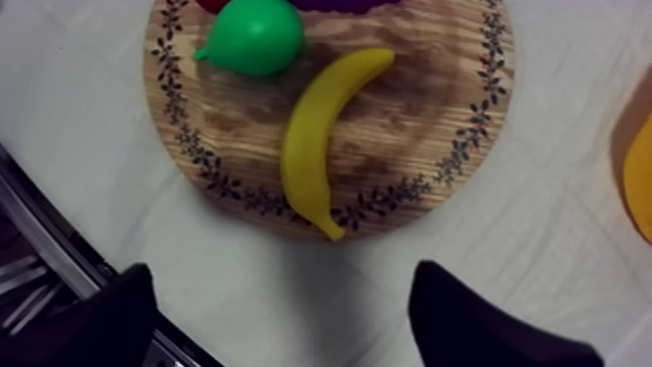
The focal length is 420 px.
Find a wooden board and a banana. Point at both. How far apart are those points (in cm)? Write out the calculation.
Wooden board: at (420, 123), depth: about 31.6 cm
Banana: at (361, 64), depth: about 28.9 cm
Offset in the image plane: about 6.2 cm
Depth offset = 31.6 - 28.9 = 2.7 cm
Total distance = sqrt(offset in the image plane^2 + depth offset^2) = sqrt(6.2^2 + 2.7^2) = 6.8 cm
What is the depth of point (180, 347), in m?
0.369
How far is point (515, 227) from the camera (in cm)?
32.3
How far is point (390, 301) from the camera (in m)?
0.340
